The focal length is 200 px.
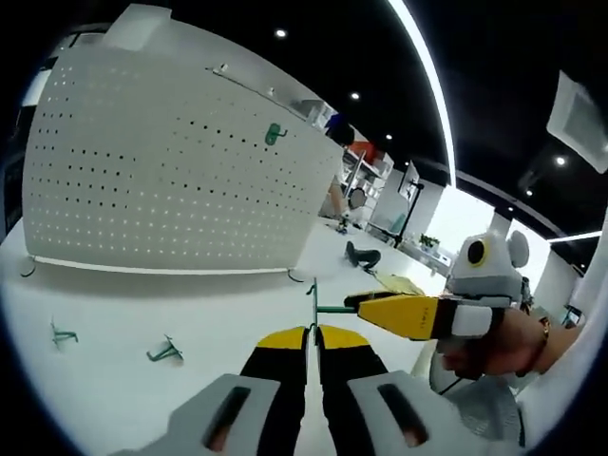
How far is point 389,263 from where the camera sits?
1.143 metres

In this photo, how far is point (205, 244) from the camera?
36.4 centimetres

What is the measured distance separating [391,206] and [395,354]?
5206mm

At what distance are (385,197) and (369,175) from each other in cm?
97.2

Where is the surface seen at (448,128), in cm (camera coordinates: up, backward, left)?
(151.5, -211.1, -204.2)

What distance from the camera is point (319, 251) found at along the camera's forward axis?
2.842 ft

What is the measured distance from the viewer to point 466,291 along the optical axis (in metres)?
0.146

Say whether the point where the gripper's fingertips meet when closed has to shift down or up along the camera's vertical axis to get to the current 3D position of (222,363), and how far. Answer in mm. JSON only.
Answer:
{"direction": "down", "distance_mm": 127}

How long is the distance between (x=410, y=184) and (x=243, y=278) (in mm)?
2097

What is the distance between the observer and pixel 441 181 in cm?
476.4

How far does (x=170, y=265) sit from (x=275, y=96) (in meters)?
3.131

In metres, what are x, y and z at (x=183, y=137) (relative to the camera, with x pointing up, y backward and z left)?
(0.152, -0.248, 0.199)

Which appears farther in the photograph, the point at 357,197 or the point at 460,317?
the point at 357,197

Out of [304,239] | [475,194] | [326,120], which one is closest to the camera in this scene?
[304,239]

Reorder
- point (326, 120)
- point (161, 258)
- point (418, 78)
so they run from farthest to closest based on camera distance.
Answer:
point (326, 120) → point (418, 78) → point (161, 258)

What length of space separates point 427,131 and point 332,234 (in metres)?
3.549

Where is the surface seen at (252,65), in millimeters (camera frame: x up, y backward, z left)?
(2390, -2039, 808)

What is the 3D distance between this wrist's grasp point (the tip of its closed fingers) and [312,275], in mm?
489

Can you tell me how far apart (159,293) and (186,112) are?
30.3 centimetres

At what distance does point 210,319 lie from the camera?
0.280 metres

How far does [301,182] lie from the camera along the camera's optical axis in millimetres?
460

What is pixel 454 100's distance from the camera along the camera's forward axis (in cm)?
182.0

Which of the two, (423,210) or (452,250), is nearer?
(452,250)

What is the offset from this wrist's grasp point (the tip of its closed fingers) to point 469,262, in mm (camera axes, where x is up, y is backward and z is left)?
(21, -25, -161)

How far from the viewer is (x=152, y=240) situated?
0.921 ft

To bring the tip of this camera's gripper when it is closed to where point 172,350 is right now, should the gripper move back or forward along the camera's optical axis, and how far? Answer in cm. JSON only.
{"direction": "forward", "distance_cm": 6.3}

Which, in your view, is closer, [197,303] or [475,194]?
[197,303]
